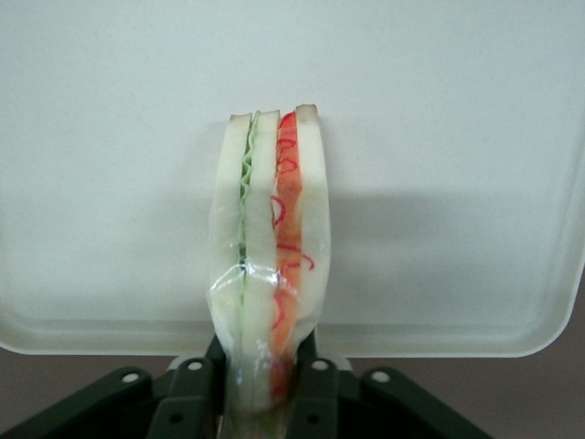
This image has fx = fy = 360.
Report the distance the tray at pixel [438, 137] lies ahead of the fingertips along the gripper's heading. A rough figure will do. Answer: 0.05 meters
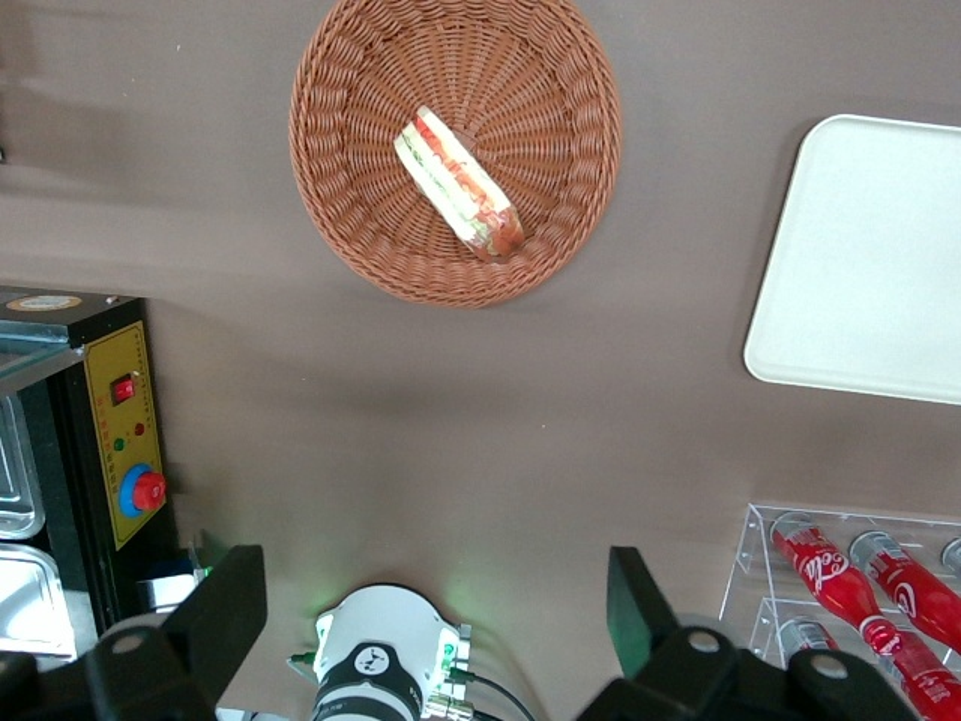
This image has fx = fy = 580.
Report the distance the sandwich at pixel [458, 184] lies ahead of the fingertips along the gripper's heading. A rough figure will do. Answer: 0.34 meters
